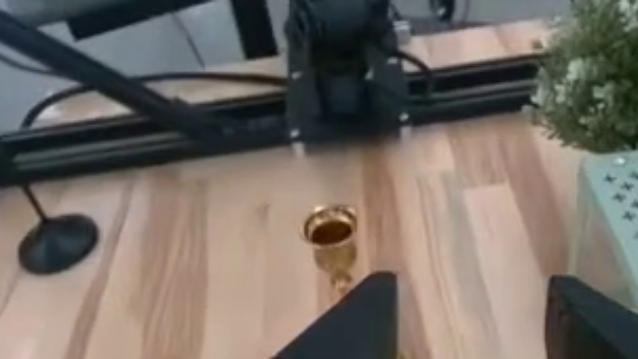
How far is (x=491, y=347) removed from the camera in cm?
47.4

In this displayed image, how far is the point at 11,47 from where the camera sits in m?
0.63

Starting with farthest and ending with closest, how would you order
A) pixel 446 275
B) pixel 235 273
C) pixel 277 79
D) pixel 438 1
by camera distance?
pixel 438 1 > pixel 277 79 > pixel 235 273 > pixel 446 275

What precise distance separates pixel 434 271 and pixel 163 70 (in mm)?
471

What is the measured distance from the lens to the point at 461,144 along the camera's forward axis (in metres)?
0.65

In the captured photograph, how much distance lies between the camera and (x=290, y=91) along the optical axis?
72.1 centimetres

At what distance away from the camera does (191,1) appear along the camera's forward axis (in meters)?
0.94

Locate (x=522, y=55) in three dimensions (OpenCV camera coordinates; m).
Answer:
(0.218, -0.132, 0.713)

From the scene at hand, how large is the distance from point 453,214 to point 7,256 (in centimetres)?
39.6

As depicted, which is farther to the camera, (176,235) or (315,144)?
(315,144)

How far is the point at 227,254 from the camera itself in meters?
0.60

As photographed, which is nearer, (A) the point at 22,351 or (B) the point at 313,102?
(A) the point at 22,351

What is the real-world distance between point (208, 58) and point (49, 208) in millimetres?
309

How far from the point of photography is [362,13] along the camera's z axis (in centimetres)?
61.8

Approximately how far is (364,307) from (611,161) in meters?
0.35

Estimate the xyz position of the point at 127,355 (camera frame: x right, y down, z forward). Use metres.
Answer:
(-0.140, 0.132, 0.533)

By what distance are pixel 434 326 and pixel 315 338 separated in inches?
17.15

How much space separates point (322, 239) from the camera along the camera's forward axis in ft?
1.21

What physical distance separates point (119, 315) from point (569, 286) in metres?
0.52

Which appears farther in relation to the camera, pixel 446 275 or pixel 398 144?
pixel 398 144

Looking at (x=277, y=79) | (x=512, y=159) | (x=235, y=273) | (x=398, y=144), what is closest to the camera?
(x=235, y=273)

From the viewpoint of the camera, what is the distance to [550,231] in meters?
0.54

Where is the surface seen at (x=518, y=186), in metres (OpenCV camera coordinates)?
(0.177, 0.007, 0.592)
